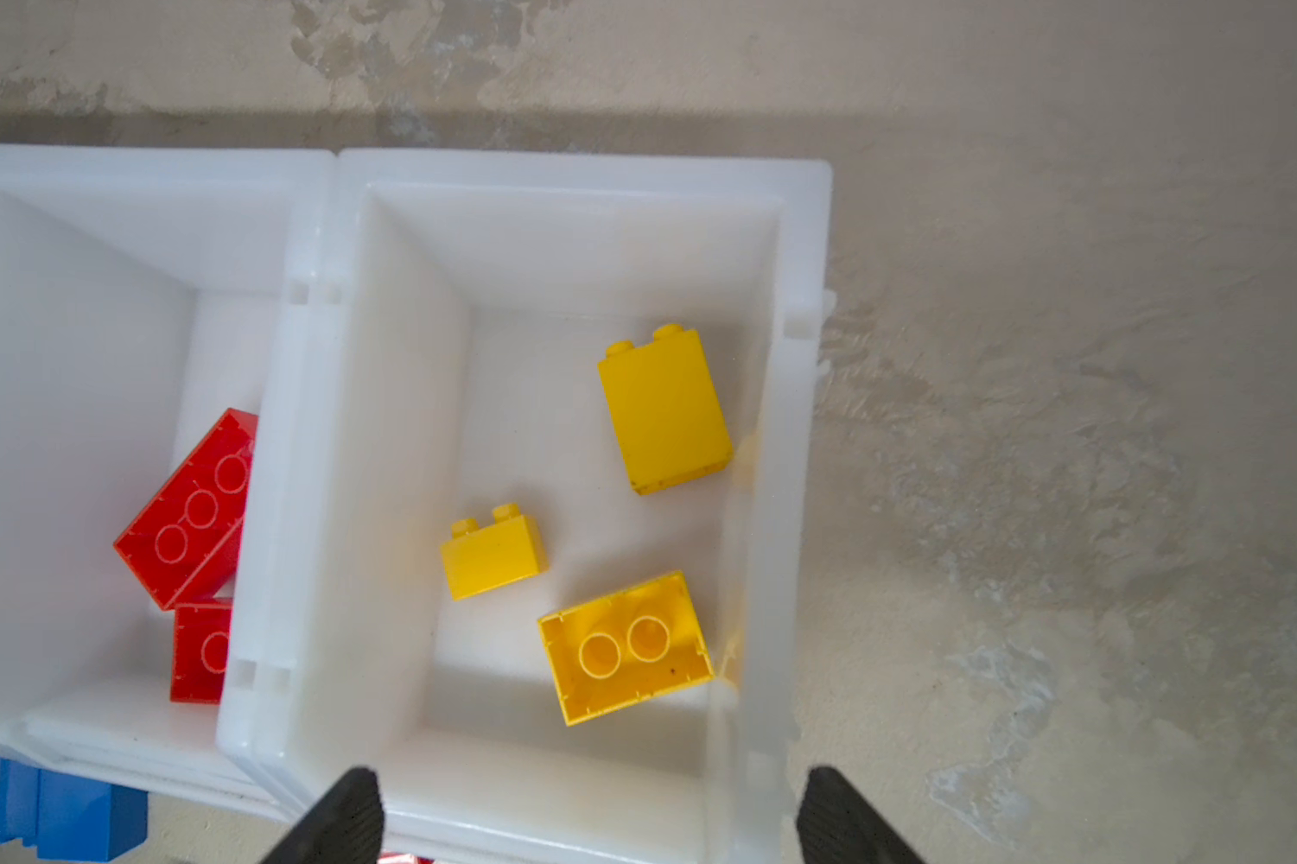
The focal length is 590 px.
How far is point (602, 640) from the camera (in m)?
0.184
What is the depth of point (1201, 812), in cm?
17.4
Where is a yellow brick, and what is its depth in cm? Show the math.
Pixel: (655, 378)
Opposite edges: (645, 345), (686, 480)
Apparent size = sqrt((686 - 645)^2 + (480 - 345)^2) = 141 px
Physical size ≈ 4.0 cm
Depth = focal length * physical size / apparent size = 590 * 4.0 / 141 = 16.7 cm
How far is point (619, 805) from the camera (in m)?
0.174
